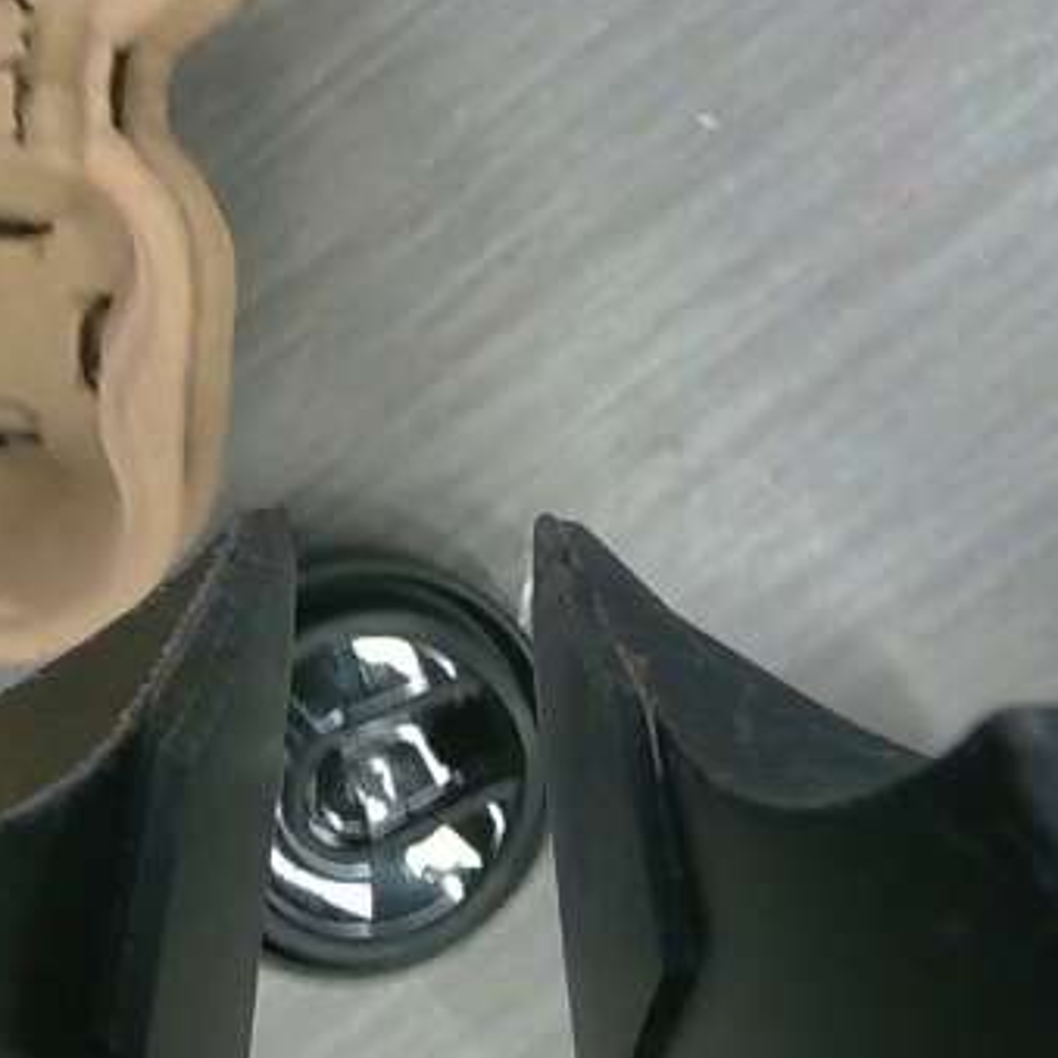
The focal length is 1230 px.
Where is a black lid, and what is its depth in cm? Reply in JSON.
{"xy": [410, 813], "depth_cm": 24.9}
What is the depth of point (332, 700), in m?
0.25
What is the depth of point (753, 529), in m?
0.28
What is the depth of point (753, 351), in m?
0.27
